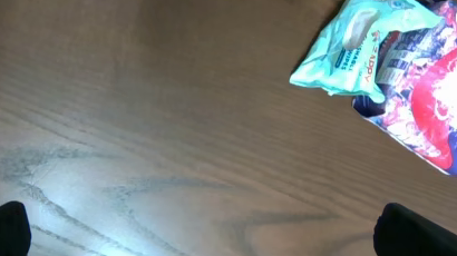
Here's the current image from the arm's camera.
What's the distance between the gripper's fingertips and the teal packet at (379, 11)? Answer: Around 11.1 inches.
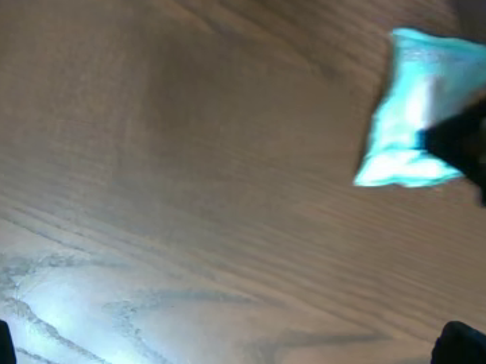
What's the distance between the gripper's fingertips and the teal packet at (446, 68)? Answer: Around 13.7 inches.
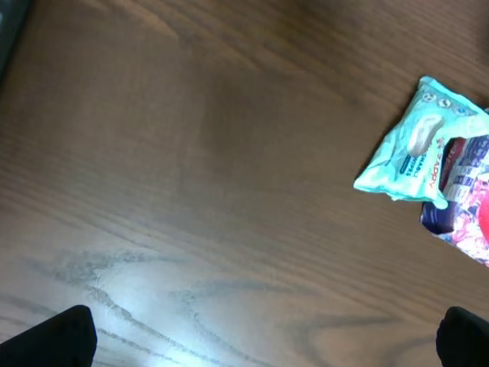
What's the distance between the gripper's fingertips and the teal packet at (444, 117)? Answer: Around 11.5 inches.
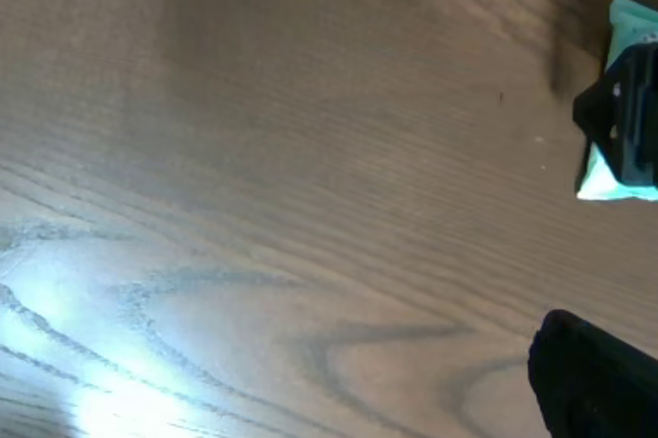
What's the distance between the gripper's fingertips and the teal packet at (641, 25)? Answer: Around 14.4 inches.
